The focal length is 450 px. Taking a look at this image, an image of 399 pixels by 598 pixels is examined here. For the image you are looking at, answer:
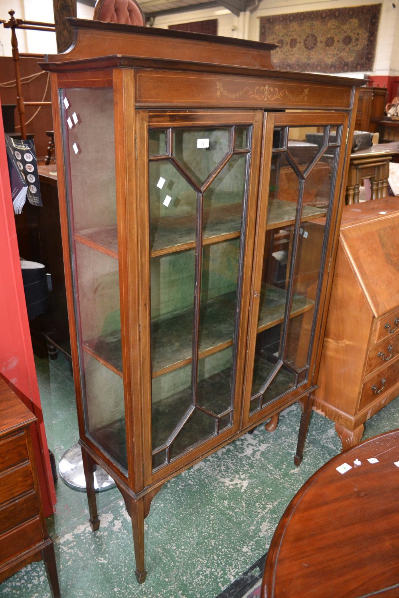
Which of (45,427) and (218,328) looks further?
(45,427)

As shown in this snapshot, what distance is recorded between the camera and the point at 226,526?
1.84m

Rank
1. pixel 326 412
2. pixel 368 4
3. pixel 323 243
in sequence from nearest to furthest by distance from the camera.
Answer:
pixel 323 243
pixel 326 412
pixel 368 4

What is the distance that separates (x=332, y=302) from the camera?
2.07m

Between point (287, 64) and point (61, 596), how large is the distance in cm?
946

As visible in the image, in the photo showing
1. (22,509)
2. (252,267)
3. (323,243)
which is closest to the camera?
(22,509)

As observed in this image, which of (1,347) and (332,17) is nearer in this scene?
(1,347)

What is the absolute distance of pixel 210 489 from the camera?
2.02m

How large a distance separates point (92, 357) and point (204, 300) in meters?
0.43

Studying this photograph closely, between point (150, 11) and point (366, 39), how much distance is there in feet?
18.1

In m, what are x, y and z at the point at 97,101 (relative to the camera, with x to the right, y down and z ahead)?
(-0.27, -0.52, 1.17)

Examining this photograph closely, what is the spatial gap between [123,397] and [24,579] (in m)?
0.83

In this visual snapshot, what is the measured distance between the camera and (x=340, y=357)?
2.10 metres

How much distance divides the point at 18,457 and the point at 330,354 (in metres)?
1.45

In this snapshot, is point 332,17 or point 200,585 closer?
point 200,585

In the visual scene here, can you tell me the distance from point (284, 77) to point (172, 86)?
17.8 inches

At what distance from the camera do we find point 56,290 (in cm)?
267

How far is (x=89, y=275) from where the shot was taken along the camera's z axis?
144cm

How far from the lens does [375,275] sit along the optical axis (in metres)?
2.04

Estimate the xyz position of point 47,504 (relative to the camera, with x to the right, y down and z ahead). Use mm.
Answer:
(-624, 846, 1842)

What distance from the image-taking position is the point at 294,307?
1919mm

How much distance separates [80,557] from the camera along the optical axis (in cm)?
169

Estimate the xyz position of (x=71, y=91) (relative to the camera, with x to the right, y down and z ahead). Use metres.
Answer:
(-0.35, -0.58, 1.24)
